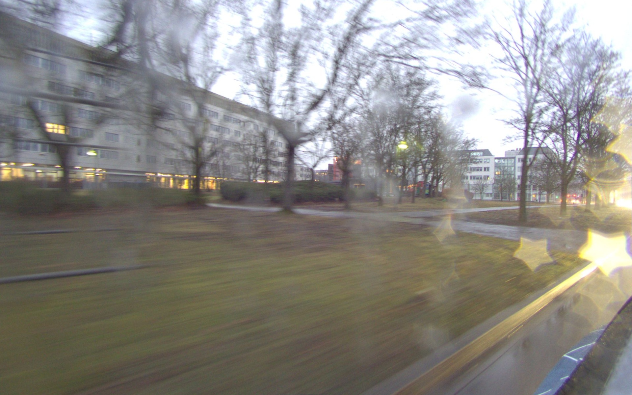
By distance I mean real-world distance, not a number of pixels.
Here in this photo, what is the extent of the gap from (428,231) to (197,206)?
12684 millimetres

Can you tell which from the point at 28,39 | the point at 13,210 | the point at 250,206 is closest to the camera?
the point at 28,39

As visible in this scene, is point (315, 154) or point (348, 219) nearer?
point (348, 219)

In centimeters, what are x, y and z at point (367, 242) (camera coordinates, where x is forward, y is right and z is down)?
(819, 139, 118)

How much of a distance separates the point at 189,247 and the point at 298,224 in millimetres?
5195

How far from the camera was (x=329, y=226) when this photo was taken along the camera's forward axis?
36.7 ft

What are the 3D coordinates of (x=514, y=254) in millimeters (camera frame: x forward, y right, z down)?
(7317, 4540, 1307)

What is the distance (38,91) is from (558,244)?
41.0 feet

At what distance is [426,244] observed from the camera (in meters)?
8.16

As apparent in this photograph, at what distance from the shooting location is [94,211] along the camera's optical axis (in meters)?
13.2

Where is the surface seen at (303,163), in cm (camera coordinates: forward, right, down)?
(3130, -73, -283)

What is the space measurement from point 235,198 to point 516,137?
812 inches

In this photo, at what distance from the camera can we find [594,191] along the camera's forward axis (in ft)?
96.3

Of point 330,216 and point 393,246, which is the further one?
point 330,216

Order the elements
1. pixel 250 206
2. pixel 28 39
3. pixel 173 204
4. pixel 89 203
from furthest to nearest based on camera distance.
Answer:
pixel 250 206
pixel 173 204
pixel 89 203
pixel 28 39

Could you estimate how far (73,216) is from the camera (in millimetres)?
12096

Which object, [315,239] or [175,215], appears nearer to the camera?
[315,239]

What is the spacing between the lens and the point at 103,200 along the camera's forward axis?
1500 centimetres

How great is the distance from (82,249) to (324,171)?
32.6 m

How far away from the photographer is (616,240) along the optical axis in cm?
1152

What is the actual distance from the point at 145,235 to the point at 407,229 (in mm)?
7823

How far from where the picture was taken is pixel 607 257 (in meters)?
8.29

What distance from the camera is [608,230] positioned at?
46.2 ft
